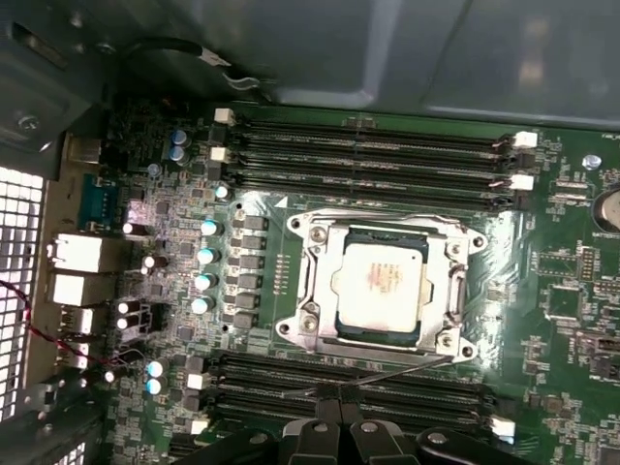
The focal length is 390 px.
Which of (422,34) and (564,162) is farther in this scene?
(564,162)

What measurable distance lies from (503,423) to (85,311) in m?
0.21

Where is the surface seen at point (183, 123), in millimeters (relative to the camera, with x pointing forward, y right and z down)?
(212, -69, -64)

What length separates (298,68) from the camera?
0.577 ft

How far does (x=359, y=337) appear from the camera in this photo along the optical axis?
198mm

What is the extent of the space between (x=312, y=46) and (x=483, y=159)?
102 mm

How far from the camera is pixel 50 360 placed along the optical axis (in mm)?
192

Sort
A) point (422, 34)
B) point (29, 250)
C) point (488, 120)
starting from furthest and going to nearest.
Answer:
point (488, 120) → point (29, 250) → point (422, 34)

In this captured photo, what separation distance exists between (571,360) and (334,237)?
134 mm

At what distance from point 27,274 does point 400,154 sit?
0.19 metres

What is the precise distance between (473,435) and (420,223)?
4.24 inches

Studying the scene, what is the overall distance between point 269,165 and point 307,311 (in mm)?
80

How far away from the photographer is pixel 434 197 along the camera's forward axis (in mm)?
196

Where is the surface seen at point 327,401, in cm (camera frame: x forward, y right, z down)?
(13.8, 0.7, 5.9)

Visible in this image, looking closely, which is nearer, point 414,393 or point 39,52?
point 39,52

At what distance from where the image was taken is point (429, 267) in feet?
0.62

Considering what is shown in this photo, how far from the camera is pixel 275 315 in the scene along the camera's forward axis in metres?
0.20

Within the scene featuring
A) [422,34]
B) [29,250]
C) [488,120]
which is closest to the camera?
[422,34]

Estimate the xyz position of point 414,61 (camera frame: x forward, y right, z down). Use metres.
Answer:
(0.151, 0.042, -0.070)

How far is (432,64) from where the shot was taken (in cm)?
15.2

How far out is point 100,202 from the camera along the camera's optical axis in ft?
0.68

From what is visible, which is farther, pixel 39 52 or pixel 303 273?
pixel 303 273

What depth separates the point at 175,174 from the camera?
8.33 inches
